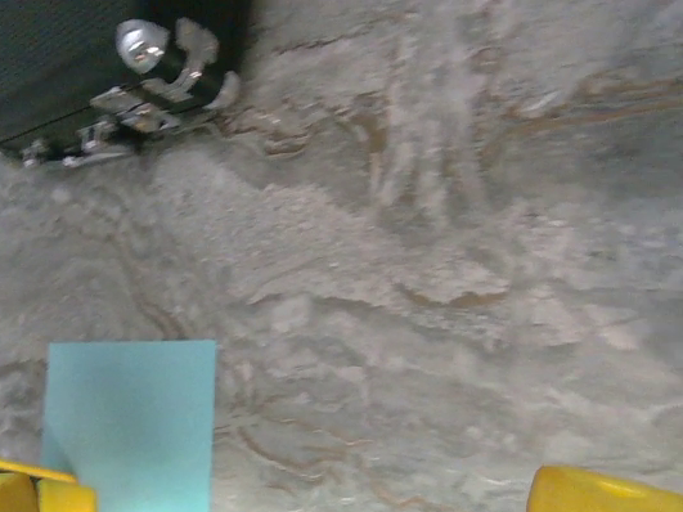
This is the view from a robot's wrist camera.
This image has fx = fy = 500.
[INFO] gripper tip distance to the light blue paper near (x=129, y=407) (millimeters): 233
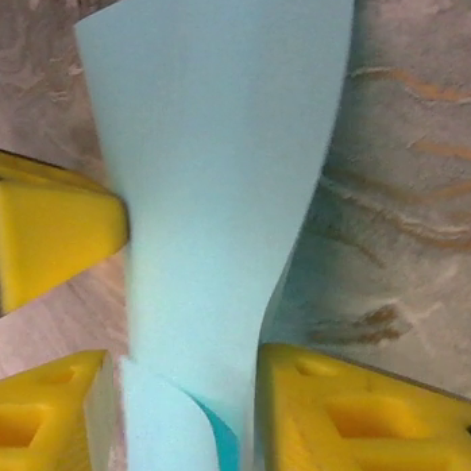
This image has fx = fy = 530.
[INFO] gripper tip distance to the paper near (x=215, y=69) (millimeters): 60
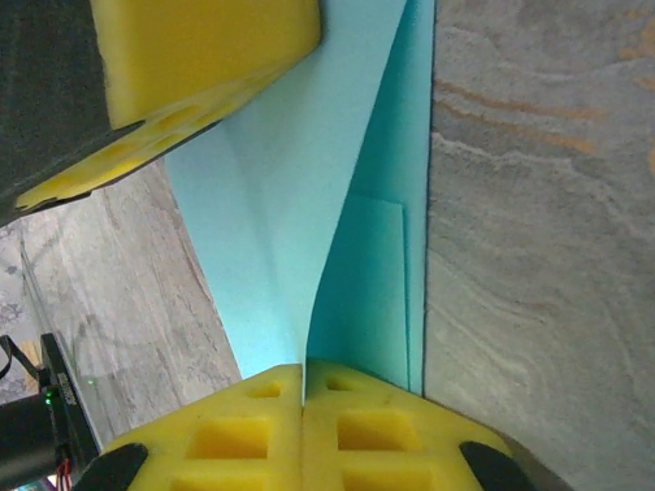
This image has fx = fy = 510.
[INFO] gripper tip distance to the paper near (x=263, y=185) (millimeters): 42
